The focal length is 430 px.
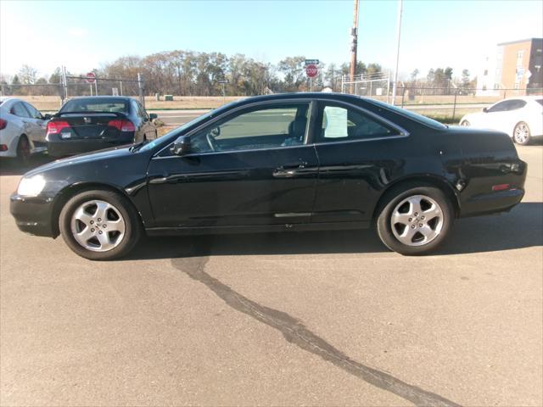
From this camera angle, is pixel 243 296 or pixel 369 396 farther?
pixel 243 296

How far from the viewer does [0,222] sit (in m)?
5.64

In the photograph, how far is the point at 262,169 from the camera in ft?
13.3

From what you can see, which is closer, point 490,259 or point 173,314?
point 173,314

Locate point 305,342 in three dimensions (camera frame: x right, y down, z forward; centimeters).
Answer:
(23, 94, 288)

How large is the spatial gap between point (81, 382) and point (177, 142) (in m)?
2.24

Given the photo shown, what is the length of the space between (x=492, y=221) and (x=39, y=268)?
17.5 ft

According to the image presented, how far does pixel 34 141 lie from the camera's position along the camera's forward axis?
1023 centimetres

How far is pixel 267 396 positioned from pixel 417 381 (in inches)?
34.8

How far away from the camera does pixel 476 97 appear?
63438 mm

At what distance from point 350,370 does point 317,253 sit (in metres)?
1.93

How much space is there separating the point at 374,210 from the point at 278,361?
2113mm

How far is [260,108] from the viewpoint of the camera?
4.28 m

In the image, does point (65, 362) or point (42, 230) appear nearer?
point (65, 362)

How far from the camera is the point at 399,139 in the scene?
4254 millimetres

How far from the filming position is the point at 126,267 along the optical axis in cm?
414

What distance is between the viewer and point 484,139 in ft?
14.5

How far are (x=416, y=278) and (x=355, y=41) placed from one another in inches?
854

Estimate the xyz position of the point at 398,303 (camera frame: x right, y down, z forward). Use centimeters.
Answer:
(101, 80, 339)

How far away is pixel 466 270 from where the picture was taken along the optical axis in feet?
13.2

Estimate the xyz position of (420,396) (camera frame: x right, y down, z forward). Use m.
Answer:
(0.82, 1.07, 2.36)

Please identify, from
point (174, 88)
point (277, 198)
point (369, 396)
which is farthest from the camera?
point (174, 88)

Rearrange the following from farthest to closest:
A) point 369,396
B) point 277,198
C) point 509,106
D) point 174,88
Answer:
point 174,88, point 509,106, point 277,198, point 369,396
